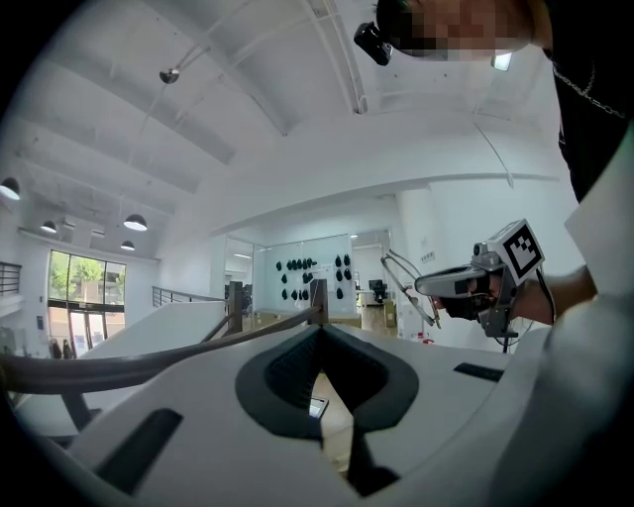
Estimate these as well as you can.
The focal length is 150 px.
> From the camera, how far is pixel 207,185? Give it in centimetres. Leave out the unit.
272.2
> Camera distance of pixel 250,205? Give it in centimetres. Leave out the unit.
196.1
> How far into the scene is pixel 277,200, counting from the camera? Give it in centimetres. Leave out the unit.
176.7
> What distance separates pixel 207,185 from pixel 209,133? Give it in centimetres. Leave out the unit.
123.2
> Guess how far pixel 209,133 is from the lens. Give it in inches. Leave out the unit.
71.0
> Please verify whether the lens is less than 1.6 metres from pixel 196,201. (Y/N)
N
